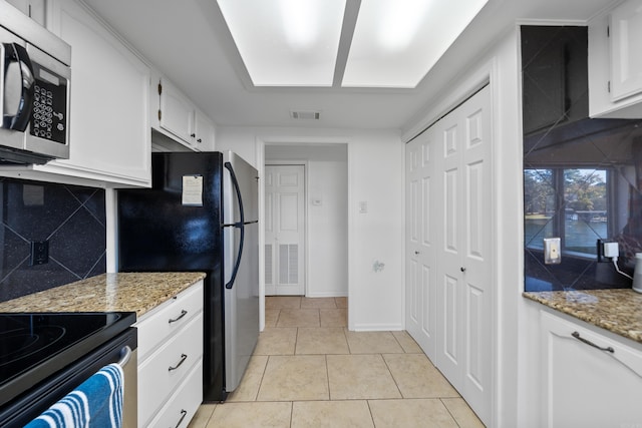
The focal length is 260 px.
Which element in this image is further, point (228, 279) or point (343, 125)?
point (343, 125)

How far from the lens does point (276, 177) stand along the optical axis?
160 inches

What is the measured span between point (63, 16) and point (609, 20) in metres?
2.38

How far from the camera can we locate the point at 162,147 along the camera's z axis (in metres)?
2.14

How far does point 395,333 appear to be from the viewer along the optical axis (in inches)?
110

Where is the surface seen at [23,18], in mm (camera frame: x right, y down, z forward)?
(-898, -591, 799)

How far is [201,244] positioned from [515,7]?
2065 mm

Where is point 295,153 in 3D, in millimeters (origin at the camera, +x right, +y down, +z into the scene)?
(-381, -896, 3939)

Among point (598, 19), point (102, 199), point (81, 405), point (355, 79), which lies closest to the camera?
point (81, 405)

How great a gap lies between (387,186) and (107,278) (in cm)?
248

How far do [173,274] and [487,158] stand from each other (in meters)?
2.00

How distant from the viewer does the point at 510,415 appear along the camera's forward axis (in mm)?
1352

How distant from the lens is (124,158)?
4.65ft

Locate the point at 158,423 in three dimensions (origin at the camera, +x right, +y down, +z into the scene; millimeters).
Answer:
(-736, 952, 1202)

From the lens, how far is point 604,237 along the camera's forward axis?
1.29m

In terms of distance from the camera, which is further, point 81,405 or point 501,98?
point 501,98

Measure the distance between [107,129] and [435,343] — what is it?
8.57 feet

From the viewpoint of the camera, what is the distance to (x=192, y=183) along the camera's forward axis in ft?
5.58

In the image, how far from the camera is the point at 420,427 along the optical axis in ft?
5.16

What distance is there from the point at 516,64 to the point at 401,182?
164 cm

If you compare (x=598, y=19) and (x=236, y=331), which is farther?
(x=236, y=331)

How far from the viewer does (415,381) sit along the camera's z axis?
198 centimetres

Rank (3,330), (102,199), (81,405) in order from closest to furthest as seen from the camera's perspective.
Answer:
(81,405), (3,330), (102,199)
